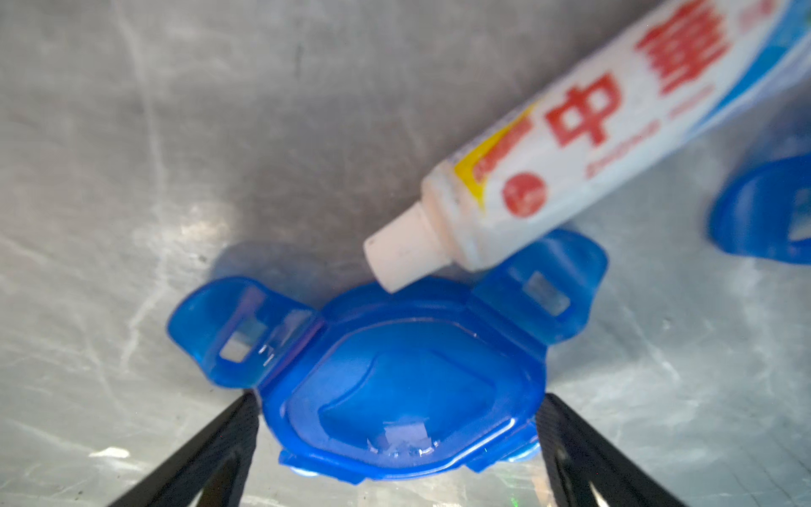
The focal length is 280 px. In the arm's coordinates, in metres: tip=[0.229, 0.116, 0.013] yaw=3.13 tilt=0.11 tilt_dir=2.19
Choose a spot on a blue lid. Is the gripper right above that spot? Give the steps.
Blue lid: pixel (398, 384)
Where the gripper would land: (398, 409)
Gap right in the picture ≈ 0.000 m
Gap up in the picture ≈ 0.019 m
Picture right, in the arm's axes = (cos(yaw), sin(yaw)) = (cos(3.13), sin(3.13)) = (-1.000, 0.012)
Picture up, in the arm's axes = (-sin(yaw), cos(yaw)) = (-0.012, -1.000)
Move = gap right · picture right + gap up · picture up = 0.000 · (-1.000, 0.012) + 0.019 · (-0.012, -1.000) = (0.000, -0.019) m
Target = tip + move = (0.229, 0.116) + (0.000, -0.019) = (0.229, 0.097) m
Distance to move = √(0.000² + (-0.019)²) = 0.019 m
Lined up (within 0.02 m)? 0.019 < 0.02, so yes
